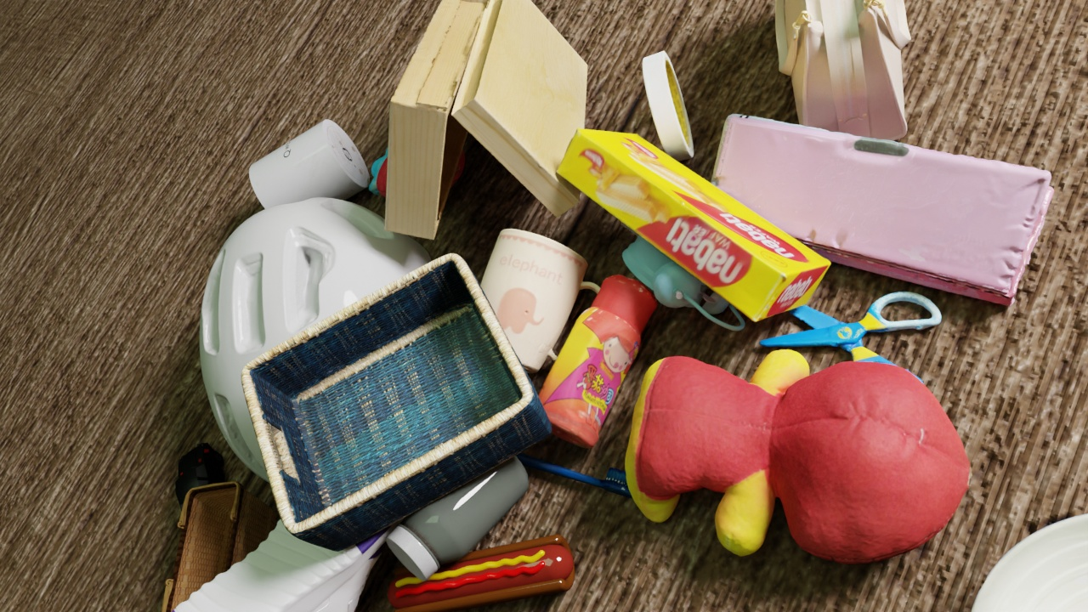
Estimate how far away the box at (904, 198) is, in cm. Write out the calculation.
Edges: (713, 165), (1038, 237)
Real size ~ 24.5 cm
Size in the image = sqrt((1038 - 713)**2 + (237 - 165)**2) = 333 px
Focal length ~ 780 px
Distance from the camera = focal length * real size / size in the image = 780 * 24.5 / 333 = 57.4 cm
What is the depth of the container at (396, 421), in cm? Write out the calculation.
Edges: (269, 479), (512, 348)
Real size ~ 20.1 cm
Size in the image = sqrt((512 - 269)**2 + (479 - 348)**2) = 276 px
Distance from the camera = focal length * real size / size in the image = 780 * 20.1 / 276 = 56.8 cm
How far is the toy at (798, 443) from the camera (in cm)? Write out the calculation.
Edges: (628, 440), (971, 469)
Real size ~ 22.6 cm
Size in the image = sqrt((971 - 628)**2 + (469 - 440)**2) = 344 px
Distance from the camera = focal length * real size / size in the image = 780 * 22.6 / 344 = 51.2 cm
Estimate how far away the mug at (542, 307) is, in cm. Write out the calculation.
Edges: (584, 259), (516, 354)
Real size ~ 9.9 cm
Size in the image = sqrt((584 - 516)**2 + (354 - 259)**2) = 117 px
Distance from the camera = focal length * real size / size in the image = 780 * 9.9 / 117 = 66.0 cm
